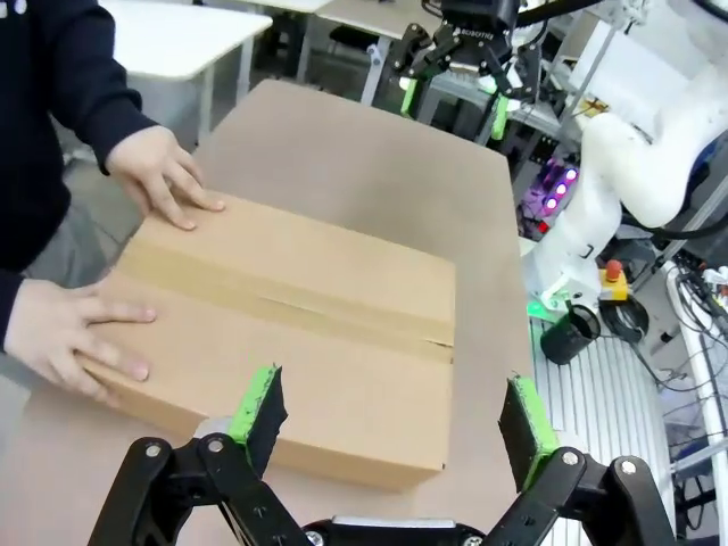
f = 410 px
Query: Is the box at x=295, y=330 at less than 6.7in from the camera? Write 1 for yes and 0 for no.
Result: 0
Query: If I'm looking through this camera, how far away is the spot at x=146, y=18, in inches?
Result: Its depth is about 40.5in.
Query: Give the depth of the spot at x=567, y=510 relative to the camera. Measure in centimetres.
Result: 8.8cm.
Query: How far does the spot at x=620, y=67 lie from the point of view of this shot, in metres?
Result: About 1.351m.
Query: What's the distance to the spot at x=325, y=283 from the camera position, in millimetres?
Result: About 415mm from the camera.
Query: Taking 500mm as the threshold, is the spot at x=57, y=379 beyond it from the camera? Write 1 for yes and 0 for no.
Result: 0
